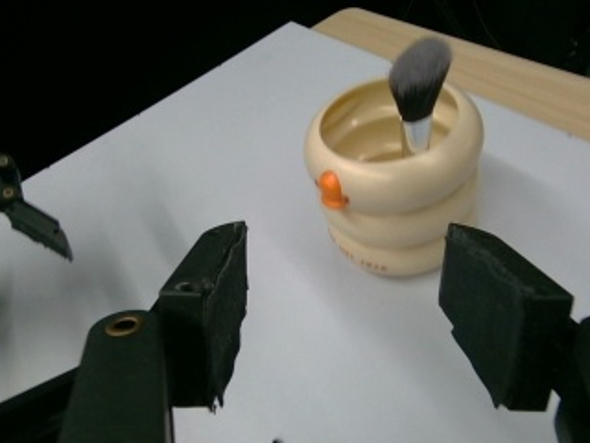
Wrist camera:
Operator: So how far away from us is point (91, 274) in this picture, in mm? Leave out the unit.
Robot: 362
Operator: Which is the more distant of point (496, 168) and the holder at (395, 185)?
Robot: point (496, 168)
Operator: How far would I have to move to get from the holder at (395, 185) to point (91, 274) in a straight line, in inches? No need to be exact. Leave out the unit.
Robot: 11
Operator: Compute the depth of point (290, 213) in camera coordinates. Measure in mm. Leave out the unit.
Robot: 338
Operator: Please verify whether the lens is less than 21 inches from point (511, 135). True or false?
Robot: True
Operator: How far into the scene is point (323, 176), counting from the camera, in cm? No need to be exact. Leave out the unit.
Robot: 22
